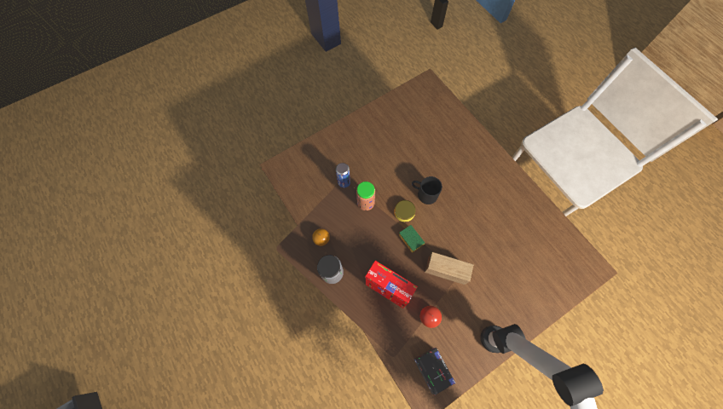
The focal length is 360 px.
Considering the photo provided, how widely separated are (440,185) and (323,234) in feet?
1.641

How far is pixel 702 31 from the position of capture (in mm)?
1958

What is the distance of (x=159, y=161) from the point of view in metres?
2.327

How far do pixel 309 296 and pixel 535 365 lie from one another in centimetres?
129.1

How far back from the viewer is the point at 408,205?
146.0cm

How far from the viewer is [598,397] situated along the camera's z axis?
180.9cm

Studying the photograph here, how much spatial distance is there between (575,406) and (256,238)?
1.733 metres

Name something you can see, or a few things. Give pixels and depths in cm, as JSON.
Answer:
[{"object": "can", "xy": [343, 175], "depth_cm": 141.1}, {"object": "jar", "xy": [366, 195], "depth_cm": 136.3}, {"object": "box", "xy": [390, 285], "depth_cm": 119.1}]

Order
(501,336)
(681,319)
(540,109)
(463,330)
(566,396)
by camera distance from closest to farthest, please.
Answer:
1. (566,396)
2. (501,336)
3. (463,330)
4. (681,319)
5. (540,109)

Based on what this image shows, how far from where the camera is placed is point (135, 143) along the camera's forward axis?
2.377 meters

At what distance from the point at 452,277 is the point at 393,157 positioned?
0.569 m

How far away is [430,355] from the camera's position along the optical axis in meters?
1.233

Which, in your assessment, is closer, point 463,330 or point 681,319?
point 463,330

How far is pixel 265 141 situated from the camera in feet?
7.758

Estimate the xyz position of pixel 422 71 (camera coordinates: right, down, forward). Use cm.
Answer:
(42.8, -93.6, 254.6)

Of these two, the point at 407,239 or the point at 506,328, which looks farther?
the point at 407,239

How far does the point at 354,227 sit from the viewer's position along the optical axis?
146.8 cm

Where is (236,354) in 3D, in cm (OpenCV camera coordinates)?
(-65.7, 79.2, 190.8)
